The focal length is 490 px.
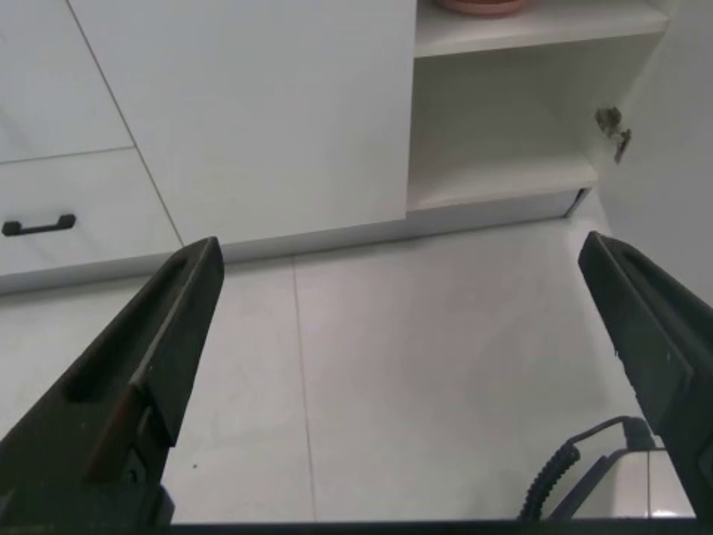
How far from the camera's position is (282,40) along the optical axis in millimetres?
594

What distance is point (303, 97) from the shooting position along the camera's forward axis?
65.6 centimetres

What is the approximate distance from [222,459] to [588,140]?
2.737 ft

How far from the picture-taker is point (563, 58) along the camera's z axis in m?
0.913

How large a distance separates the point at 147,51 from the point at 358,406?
559 millimetres

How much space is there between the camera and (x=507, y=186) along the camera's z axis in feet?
2.918

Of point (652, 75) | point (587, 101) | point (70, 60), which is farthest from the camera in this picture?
point (587, 101)

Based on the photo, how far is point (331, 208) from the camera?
0.822 metres

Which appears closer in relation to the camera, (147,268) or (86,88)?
(86,88)

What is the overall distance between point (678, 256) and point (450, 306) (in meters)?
0.370

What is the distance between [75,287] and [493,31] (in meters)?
0.840

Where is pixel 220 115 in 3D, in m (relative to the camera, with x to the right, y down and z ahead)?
(-0.181, -0.203, 0.654)

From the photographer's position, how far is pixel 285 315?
0.863 m

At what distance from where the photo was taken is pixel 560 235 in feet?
3.190

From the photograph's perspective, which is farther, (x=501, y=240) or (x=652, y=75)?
(x=501, y=240)

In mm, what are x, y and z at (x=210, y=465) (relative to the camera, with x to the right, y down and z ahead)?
(-212, 287, 704)

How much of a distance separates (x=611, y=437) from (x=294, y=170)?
2.034 ft

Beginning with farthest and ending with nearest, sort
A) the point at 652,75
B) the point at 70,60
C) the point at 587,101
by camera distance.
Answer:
1. the point at 587,101
2. the point at 652,75
3. the point at 70,60

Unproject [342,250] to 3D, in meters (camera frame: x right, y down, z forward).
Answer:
(-0.028, -0.034, 0.952)

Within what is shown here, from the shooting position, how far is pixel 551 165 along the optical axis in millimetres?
919

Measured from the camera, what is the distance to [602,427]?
71.1 cm

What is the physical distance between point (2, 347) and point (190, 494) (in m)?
0.450
